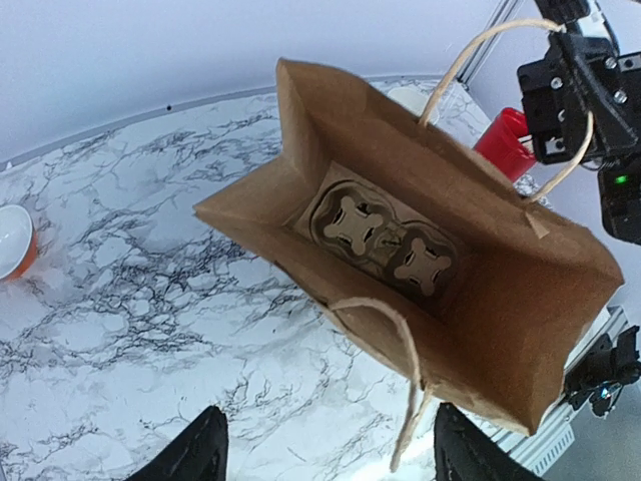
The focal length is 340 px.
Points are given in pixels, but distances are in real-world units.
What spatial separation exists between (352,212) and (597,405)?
1.960 feet

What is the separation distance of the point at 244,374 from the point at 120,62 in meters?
0.523

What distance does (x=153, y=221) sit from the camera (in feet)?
1.464

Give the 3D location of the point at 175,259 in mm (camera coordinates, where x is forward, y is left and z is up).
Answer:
(431, 206, -16)

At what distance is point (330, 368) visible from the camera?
1.352 feet

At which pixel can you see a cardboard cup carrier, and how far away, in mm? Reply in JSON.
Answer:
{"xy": [386, 235], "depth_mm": 450}

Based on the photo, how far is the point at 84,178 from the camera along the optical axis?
17.66 inches

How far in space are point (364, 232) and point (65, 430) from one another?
483mm

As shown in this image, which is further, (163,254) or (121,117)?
(121,117)

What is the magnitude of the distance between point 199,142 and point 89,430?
0.464 meters

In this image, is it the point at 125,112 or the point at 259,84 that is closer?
the point at 125,112

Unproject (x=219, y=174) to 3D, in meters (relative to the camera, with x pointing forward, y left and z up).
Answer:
(0.502, 0.167, 0.112)

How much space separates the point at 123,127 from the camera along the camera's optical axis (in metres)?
0.507

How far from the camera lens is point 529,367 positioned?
208mm

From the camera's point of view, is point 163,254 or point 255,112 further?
point 255,112

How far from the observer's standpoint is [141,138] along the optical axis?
50.2cm

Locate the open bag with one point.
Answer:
(501, 332)

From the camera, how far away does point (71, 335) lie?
35.1 centimetres

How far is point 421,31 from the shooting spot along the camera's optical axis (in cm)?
63.6
